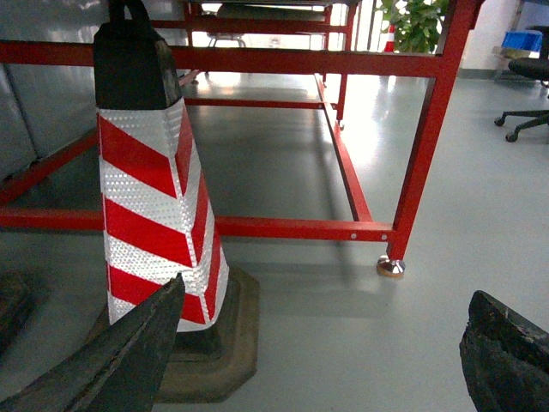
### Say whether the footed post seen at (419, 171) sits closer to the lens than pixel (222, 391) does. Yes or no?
no

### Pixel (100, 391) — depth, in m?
0.063 meters from the camera.

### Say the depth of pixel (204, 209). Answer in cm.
63.0 centimeters, roughly.

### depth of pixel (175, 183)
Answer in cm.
About 52.3 centimeters.

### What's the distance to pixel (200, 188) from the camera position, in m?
0.614 meters.

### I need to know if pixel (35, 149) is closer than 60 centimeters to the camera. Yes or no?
no

